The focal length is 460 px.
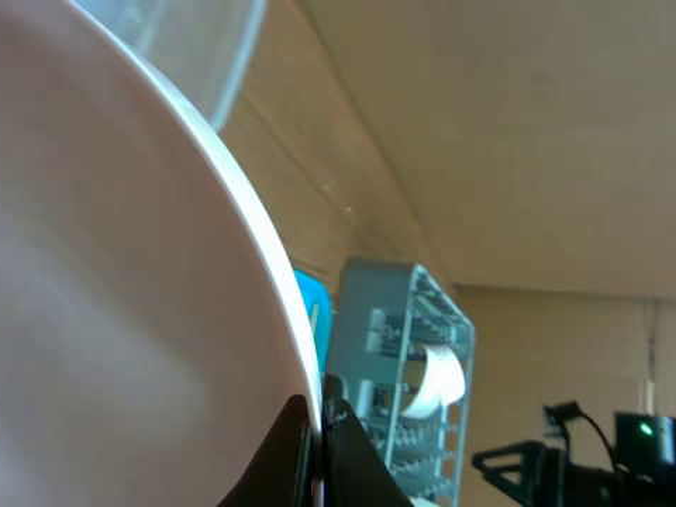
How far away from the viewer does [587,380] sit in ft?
3.741

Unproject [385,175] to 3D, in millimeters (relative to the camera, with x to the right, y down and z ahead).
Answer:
(78, -132, 777)

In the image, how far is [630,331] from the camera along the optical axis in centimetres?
113.7

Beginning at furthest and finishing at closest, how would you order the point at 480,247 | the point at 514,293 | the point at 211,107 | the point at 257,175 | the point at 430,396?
the point at 514,293
the point at 480,247
the point at 430,396
the point at 257,175
the point at 211,107

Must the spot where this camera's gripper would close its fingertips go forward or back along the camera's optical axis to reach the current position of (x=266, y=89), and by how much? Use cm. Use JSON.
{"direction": "forward", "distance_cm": 37.6}

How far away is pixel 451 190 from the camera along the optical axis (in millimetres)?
842

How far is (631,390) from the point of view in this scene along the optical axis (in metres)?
1.106

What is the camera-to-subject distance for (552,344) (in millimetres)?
1191

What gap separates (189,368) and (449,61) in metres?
0.553

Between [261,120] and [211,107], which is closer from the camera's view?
[211,107]

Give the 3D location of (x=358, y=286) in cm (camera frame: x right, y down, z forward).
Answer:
(2.8, 4.6, 64.1)

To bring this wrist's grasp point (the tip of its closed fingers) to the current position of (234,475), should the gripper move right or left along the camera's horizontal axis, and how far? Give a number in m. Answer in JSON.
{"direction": "left", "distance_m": 0.020}

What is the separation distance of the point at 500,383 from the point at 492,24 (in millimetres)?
953

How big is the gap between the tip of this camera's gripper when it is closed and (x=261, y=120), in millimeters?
415

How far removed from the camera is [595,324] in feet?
3.836

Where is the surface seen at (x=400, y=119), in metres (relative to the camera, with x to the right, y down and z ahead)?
(0.092, -0.199, 0.681)

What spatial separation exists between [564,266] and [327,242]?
2.278ft

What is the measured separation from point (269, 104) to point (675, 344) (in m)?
1.128

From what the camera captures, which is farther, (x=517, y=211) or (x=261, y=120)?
(x=517, y=211)

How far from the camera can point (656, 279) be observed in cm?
102.0

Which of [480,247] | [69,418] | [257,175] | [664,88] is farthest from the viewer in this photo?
[480,247]

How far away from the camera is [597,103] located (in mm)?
582

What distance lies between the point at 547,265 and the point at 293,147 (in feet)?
2.542

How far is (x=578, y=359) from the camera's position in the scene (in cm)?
116.1

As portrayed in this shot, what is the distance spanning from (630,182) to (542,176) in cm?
12.4

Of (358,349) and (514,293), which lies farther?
(514,293)

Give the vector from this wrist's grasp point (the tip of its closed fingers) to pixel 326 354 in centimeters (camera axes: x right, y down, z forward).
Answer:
(-1.1, 9.7, 50.0)
